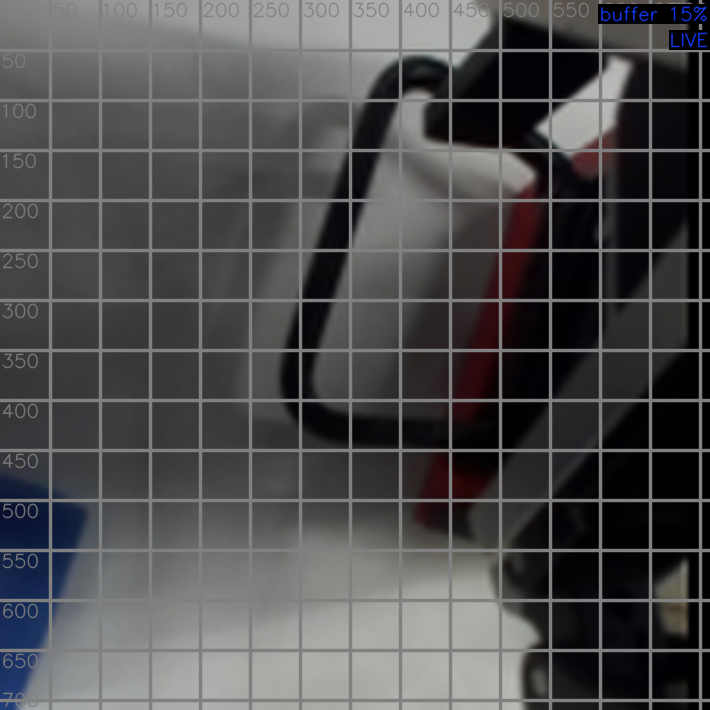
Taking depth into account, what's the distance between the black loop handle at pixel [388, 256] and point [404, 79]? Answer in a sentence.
The estimated distance from point [404, 79] to the black loop handle at pixel [388, 256] is 0.047 meters.
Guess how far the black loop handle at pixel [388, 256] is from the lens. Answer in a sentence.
From where the picture was taken, the black loop handle at pixel [388, 256] is about 0.210 meters away.
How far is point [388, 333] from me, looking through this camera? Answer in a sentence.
Looking through the camera, point [388, 333] is about 0.207 meters away.
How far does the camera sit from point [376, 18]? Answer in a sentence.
The estimated depth of point [376, 18] from the camera is 0.217 meters.
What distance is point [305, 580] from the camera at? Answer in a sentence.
The estimated depth of point [305, 580] from the camera is 0.185 meters.
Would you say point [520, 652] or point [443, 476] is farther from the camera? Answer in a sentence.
In this photo, of point [520, 652] and point [443, 476], the more distant one is point [520, 652].
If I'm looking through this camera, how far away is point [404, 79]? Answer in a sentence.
In this image, the depth of point [404, 79] is roughly 0.194 meters.
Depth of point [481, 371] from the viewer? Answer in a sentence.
Looking through the camera, point [481, 371] is about 0.201 meters away.
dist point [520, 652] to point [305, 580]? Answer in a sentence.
Point [520, 652] and point [305, 580] are 0.084 meters apart.
